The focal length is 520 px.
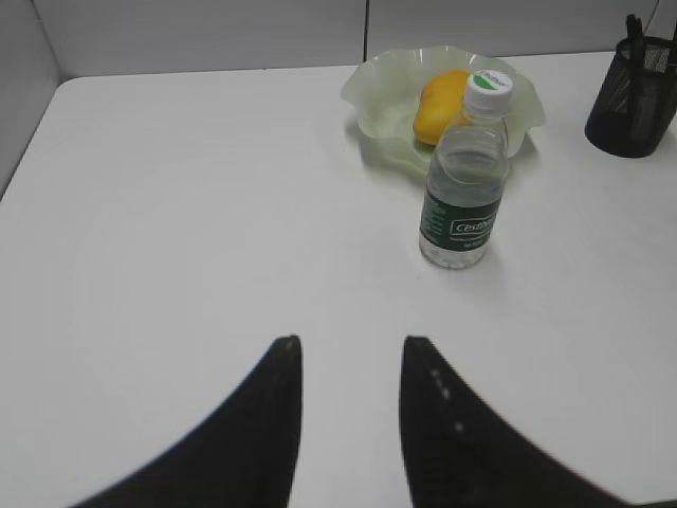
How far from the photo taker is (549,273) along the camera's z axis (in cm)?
45.8

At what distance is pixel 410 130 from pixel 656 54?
0.269m

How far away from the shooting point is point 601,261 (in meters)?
0.467

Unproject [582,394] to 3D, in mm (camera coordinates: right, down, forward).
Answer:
(176, 115, 380)

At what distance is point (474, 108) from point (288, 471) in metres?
0.306

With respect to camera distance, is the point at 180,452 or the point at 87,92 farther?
the point at 87,92

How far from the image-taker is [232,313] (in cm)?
42.7

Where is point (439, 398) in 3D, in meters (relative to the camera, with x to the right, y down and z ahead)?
(0.017, 0.028, 0.089)

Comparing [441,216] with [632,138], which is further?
[632,138]

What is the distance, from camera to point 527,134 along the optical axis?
0.601 metres

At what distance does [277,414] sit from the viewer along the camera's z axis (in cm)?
8.6

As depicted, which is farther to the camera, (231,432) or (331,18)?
(331,18)

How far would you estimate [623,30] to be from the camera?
72.6 cm

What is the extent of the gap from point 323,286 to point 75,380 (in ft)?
0.656

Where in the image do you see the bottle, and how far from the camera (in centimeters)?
(460, 179), 39.2 centimeters

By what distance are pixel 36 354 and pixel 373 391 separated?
0.258 metres

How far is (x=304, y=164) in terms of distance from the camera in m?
0.562

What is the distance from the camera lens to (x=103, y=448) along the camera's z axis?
0.351 m
